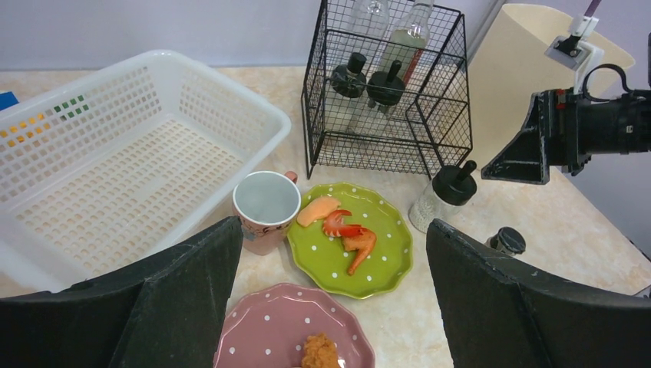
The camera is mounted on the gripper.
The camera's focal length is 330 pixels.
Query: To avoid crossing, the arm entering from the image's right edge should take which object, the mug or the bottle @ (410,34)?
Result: The bottle
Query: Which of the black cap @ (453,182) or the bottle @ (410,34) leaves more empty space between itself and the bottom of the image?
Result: The bottle
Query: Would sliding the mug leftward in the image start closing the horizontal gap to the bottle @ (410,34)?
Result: No
